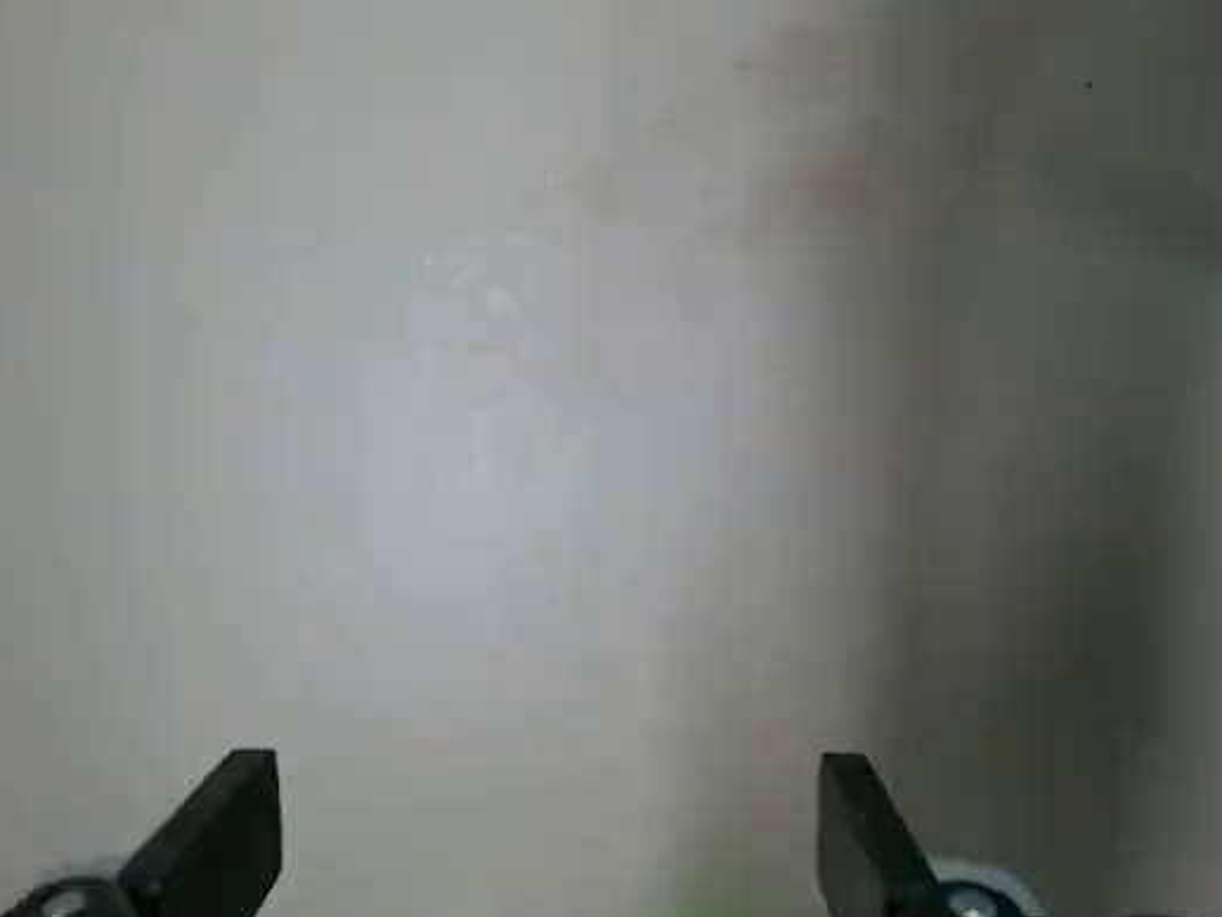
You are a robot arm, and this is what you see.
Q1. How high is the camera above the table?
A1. About 21.5 inches

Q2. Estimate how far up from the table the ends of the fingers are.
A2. About 16.2 inches

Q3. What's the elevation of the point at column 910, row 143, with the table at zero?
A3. About 0.0 inches

